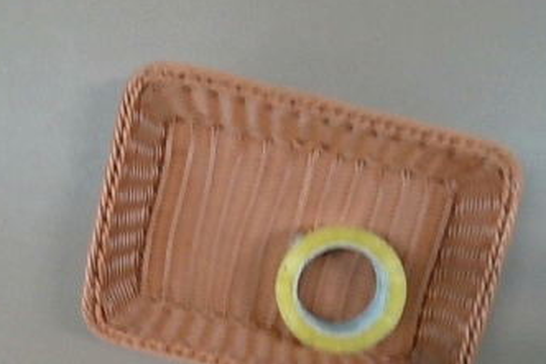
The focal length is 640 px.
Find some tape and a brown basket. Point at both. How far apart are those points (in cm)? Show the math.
Tape: at (359, 333), depth: about 56.3 cm
Brown basket: at (227, 165), depth: about 60.2 cm
Difference across the image: about 19.3 cm
Depth difference = 60.2 - 56.3 = 3.9 cm
Distance = sqrt(difference across the image^2 + depth difference^2) = sqrt(19.3^2 + 3.9^2) = 19.7 cm
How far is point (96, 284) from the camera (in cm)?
56.1
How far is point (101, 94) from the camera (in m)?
0.60
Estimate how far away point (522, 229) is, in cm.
60.1
